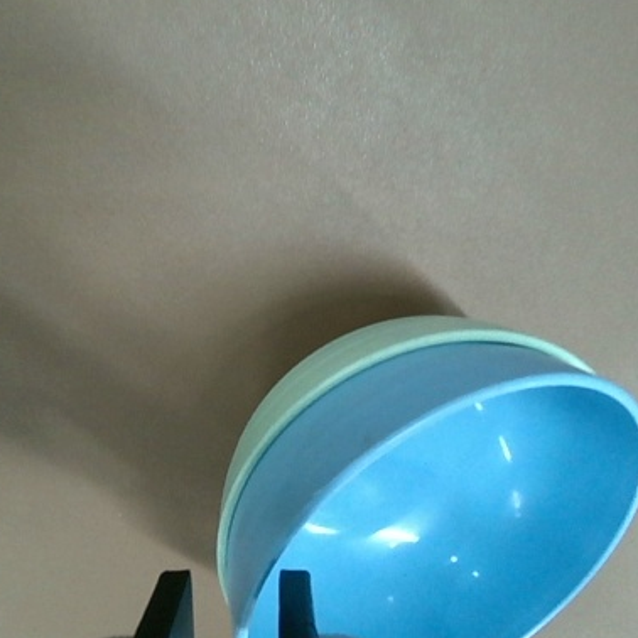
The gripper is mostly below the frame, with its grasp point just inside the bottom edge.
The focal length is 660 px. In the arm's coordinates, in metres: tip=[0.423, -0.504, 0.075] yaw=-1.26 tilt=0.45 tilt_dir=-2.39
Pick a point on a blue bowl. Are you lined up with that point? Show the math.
Blue bowl: pixel (449, 493)
Where the gripper would land: (236, 609)
Error right in the image ≈ 0.091 m
Error up in the image ≈ -0.031 m (as if seen from straight overhead; perspective puts the point's pixel above the landing spot)
Image right, in the arm's axes = (cos(yaw), sin(yaw)) = (cos(-1.26), sin(-1.26)) = (0.306, -0.952)
Image up, in the arm's axes = (-sin(yaw), cos(yaw)) = (0.952, 0.306)
Move = error right * image right + error up * image up = 0.091 * (0.306, -0.952) + (-0.031) * (0.952, 0.306) = (-0.002, -0.096) m
New position = tip + move = (0.423, -0.504) + (-0.002, -0.096) = (0.421, -0.600) m
Distance to move = sqrt((-0.002)^2 + (-0.096)^2) = 0.096 m
Lined up (within 0.02 m)? 0.096 >= 0.02, so no
